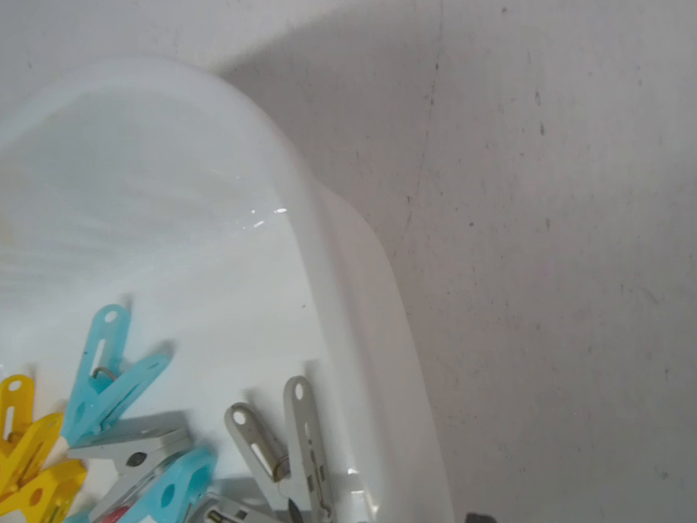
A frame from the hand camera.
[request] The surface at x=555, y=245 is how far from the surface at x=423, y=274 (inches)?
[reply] 1.6 inches.
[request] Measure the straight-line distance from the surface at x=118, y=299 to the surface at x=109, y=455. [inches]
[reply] 2.3 inches.
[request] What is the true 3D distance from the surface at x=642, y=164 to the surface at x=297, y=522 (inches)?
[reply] 5.8 inches.
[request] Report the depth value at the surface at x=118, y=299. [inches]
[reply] 6.8 inches.
